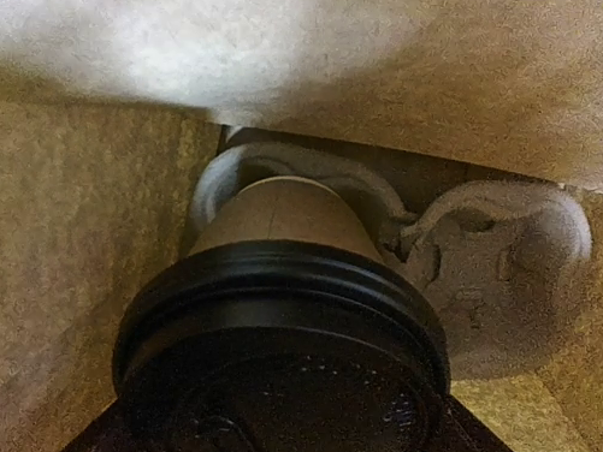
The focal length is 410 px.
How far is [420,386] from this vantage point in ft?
0.27

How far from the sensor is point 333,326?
7.8 centimetres

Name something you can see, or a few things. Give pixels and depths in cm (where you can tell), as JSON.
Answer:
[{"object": "takeout coffee", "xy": [278, 222], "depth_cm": 11.8}, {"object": "black dome lid", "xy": [284, 367], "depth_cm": 7.8}, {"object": "grey pulp carrier", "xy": [513, 271]}]

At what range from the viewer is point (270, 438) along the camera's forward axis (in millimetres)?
85

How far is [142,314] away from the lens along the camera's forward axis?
0.275ft

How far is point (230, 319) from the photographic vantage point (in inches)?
3.03

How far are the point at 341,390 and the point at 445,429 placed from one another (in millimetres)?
27

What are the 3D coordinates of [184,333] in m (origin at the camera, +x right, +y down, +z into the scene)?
(-0.023, 0.021, 0.077)

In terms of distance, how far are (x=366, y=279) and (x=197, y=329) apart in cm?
3.6

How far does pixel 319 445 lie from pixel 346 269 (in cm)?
4.2

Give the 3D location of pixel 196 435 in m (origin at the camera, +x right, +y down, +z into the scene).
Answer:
(-0.023, 0.047, 0.083)

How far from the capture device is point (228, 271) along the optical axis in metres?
0.08

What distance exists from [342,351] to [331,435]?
2.4 centimetres

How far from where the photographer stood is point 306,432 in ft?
0.28

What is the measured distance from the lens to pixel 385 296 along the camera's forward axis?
0.09 metres
